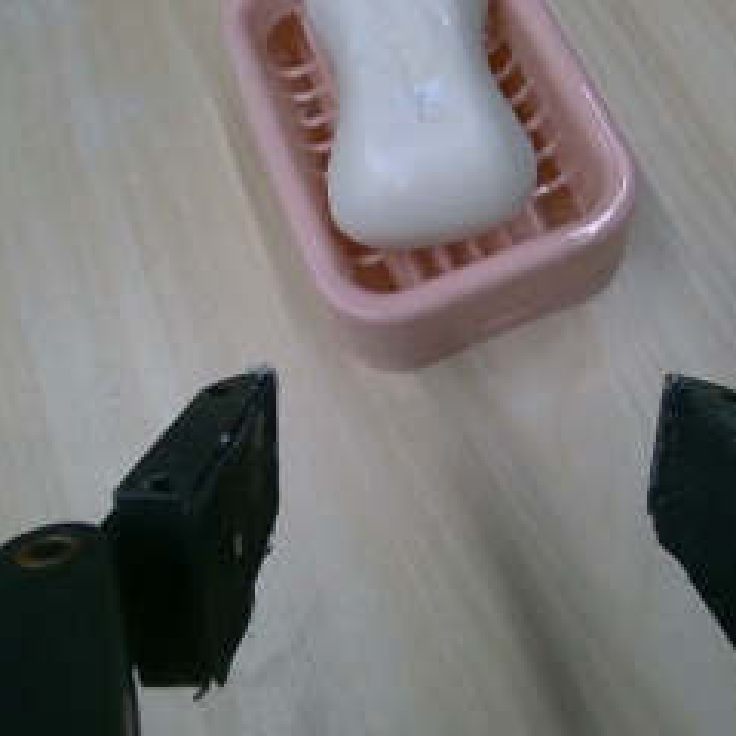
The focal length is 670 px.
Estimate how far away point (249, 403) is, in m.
0.09
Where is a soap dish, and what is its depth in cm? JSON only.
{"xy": [421, 302], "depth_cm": 15.7}
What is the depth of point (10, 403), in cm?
20.1
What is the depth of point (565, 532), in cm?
17.0
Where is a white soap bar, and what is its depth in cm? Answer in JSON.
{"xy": [430, 157], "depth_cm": 15.1}
